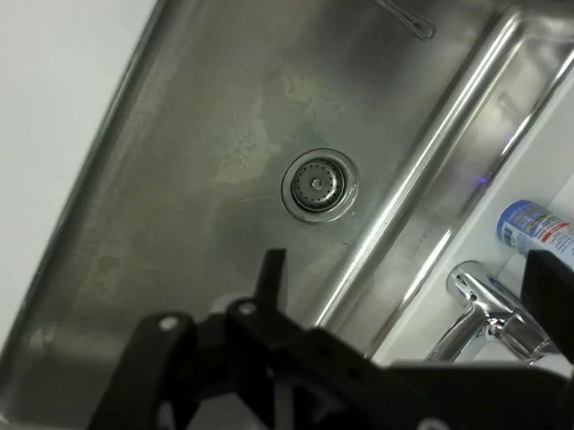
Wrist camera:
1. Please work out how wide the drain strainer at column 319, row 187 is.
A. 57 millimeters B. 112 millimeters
B
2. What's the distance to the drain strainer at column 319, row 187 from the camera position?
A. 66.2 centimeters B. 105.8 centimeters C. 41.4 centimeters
A
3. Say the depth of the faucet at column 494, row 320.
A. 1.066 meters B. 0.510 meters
B
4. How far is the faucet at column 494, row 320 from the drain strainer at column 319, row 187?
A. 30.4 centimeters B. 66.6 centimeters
A
